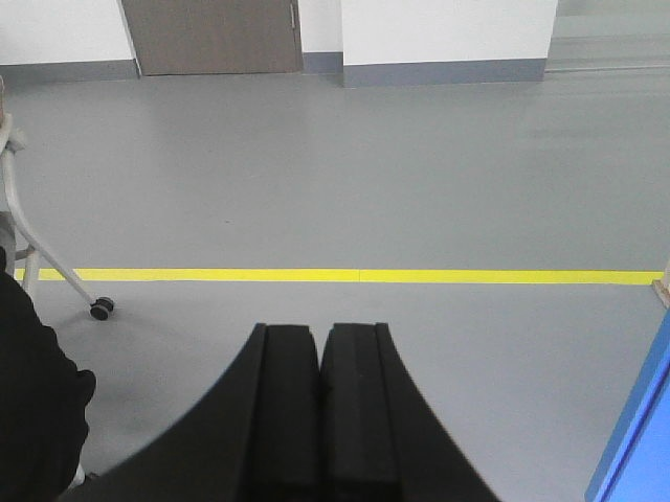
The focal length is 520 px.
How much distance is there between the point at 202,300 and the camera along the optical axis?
1.430 metres

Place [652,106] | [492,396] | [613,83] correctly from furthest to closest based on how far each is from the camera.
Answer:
[613,83], [652,106], [492,396]

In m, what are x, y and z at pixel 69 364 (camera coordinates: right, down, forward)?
(-0.357, 0.193, 0.738)

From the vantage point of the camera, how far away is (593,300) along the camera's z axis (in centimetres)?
133.0

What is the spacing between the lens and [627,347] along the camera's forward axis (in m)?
1.203

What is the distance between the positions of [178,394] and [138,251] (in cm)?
60.3

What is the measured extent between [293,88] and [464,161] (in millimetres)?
1094

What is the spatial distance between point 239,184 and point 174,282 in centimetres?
55.2

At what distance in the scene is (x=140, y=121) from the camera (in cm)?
246.3

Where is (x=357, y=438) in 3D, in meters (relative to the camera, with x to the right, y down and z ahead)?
(0.006, 0.034, 0.084)

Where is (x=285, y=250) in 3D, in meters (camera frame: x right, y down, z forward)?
(-0.112, 0.068, 1.587)

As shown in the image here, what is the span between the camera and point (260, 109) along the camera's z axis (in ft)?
8.148

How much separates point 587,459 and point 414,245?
73.1 centimetres

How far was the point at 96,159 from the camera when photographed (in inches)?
85.49

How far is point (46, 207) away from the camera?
74.18 inches

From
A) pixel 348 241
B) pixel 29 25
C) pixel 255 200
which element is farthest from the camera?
pixel 29 25

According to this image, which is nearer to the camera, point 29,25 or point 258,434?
point 258,434

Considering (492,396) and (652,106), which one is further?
(652,106)

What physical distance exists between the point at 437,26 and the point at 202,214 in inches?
58.08

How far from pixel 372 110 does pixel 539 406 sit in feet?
5.278

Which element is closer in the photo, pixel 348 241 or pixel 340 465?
pixel 340 465

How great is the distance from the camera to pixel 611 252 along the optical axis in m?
1.480

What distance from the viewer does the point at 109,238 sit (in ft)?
5.584
